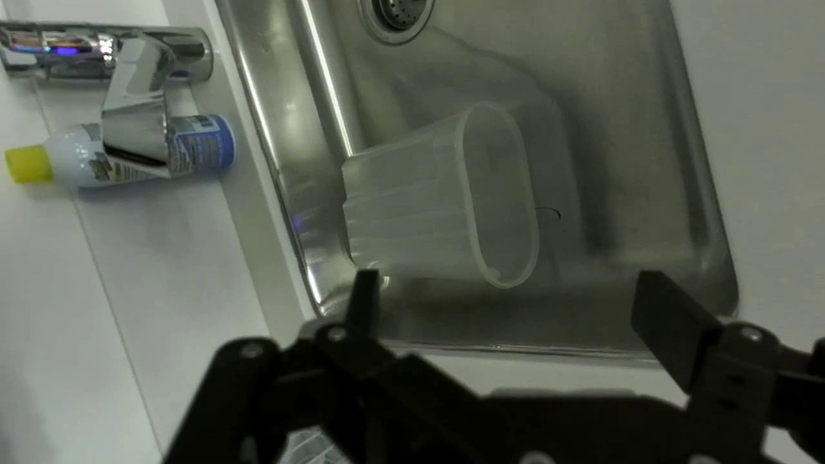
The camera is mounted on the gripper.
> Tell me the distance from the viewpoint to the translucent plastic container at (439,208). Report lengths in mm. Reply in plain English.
Seen from the camera, the translucent plastic container at (439,208) lies at a depth of 448 millimeters.
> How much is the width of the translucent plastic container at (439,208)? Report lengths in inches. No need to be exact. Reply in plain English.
The translucent plastic container at (439,208) has a width of 6 inches.
